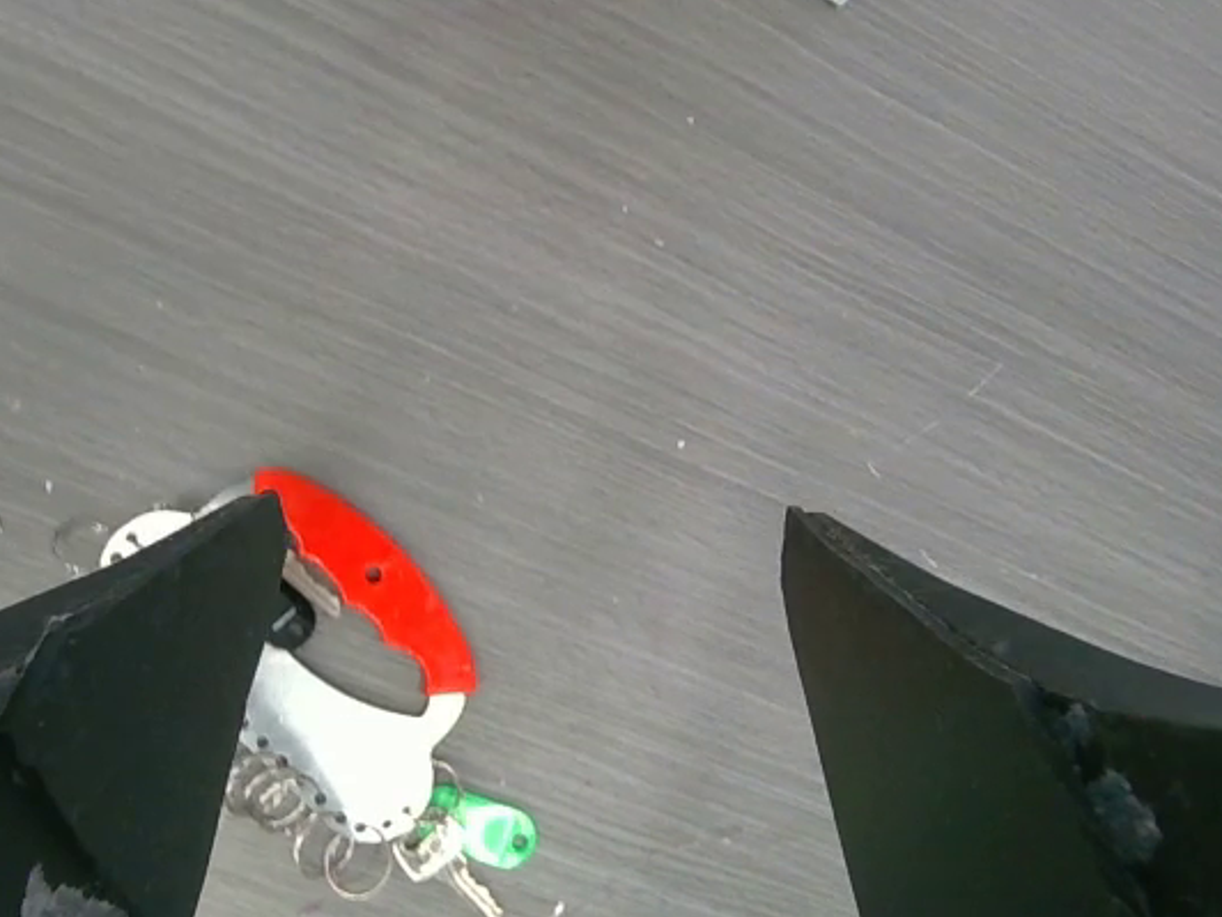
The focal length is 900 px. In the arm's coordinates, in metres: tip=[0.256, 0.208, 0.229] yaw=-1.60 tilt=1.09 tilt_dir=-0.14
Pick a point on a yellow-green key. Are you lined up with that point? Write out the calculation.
Yellow-green key: pixel (497, 828)
Spot straight below the gripper: (421, 573)
Offset right in the image ≈ 0.033 m
Offset up in the image ≈ -0.096 m
Image right, in the arm's axes = (cos(yaw), sin(yaw)) = (cos(-1.60), sin(-1.60)) = (-0.029, -1.000)
Image up, in the arm's axes = (-sin(yaw), cos(yaw)) = (1.000, -0.029)
Move = offset right * image right + offset up * image up = 0.033 * (-0.029, -1.000) + (-0.096) * (1.000, -0.029) = (-0.097, -0.030) m
New position = tip + move = (0.256, 0.208) + (-0.097, -0.030) = (0.159, 0.178) m
Distance to move = sqrt((-0.097)^2 + (-0.030)^2) = 0.102 m
Lined up (within 0.02 m)? 0.102 >= 0.02, so no
